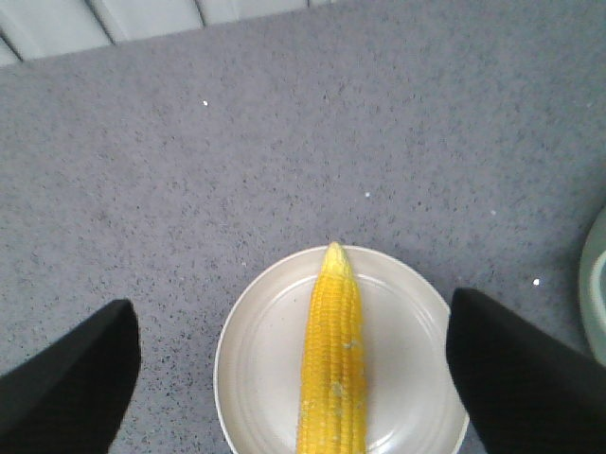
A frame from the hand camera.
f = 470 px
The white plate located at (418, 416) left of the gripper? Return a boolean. false
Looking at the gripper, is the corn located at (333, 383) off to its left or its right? right
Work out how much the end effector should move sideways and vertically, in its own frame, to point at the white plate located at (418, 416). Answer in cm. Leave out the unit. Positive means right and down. 9.6, 20.0
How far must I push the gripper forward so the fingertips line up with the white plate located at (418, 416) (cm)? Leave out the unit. 16.7
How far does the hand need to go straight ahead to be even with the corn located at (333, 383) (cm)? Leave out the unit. 15.7
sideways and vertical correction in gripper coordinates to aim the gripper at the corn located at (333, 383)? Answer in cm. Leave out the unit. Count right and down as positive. 3.1, 16.1
